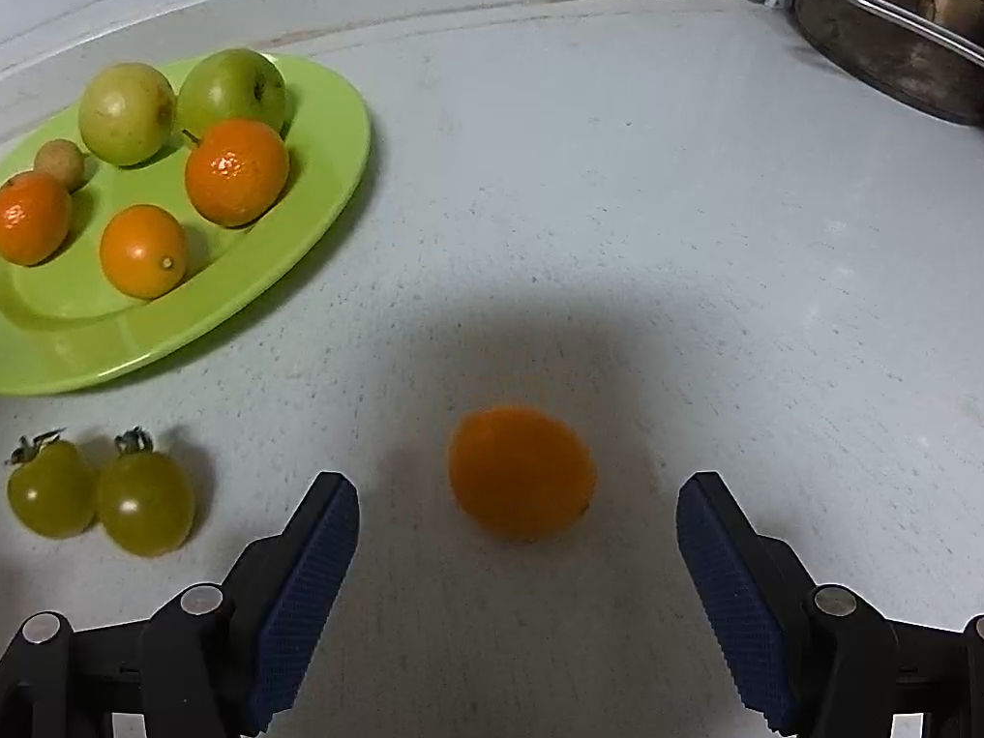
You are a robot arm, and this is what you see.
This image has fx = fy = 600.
the loose orange distance from lens: 13.2 cm
the loose orange breadth: 3.6 cm
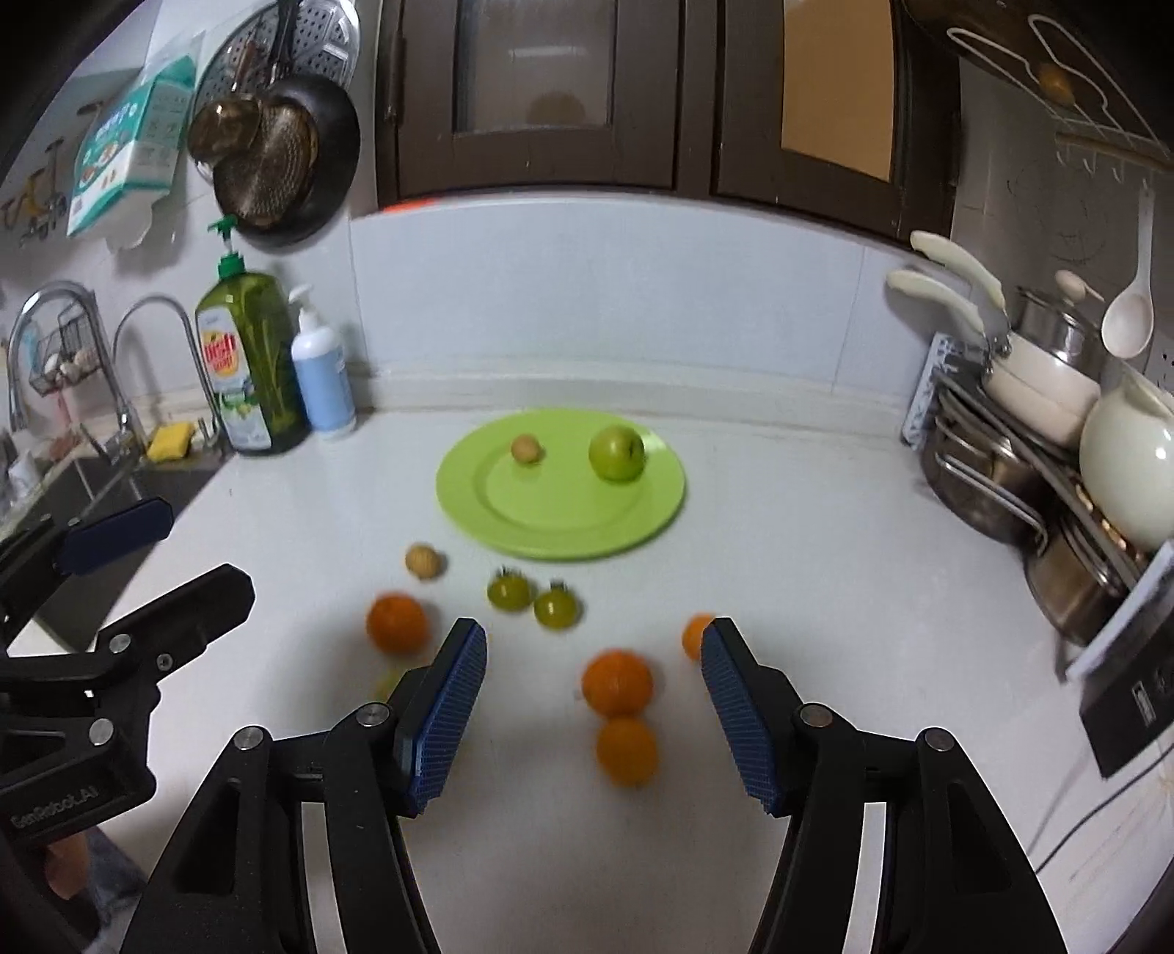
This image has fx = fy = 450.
the small tan fruit distance from lens: 42.2 cm
the green apple breadth: 5.1 cm
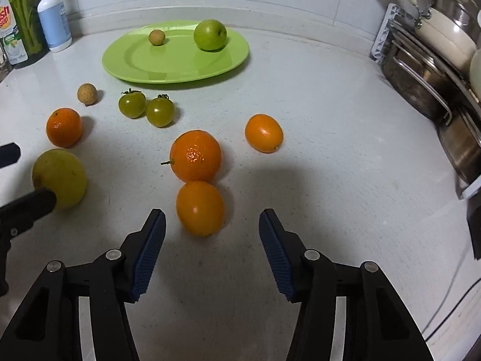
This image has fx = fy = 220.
the small orange distance from lens: 13.1 cm
the small orange breadth: 3.2 cm
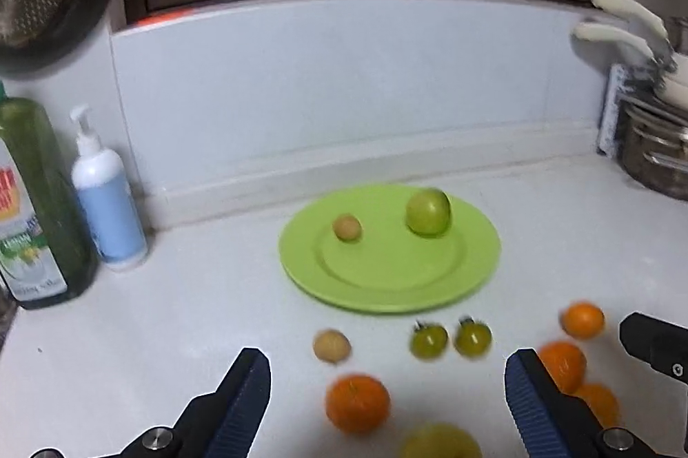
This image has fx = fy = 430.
the small tan fruit distance from lens: 43.6 cm
